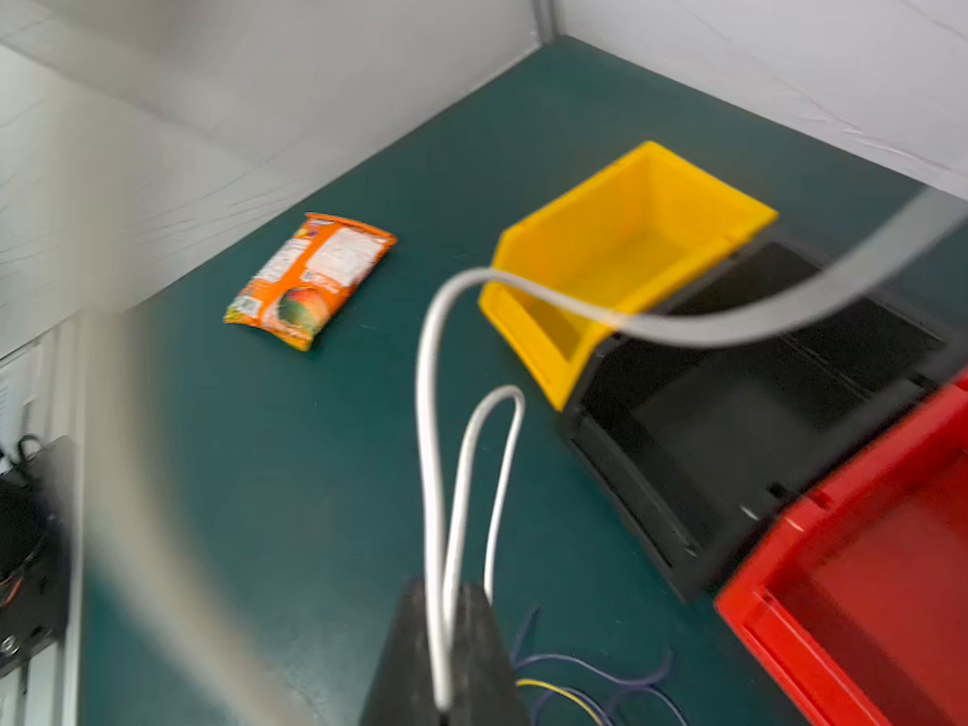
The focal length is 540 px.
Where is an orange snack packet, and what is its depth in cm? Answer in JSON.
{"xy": [312, 277], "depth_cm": 56.2}
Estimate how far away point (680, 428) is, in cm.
36.6
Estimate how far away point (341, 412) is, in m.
0.471
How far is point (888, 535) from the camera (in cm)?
29.5
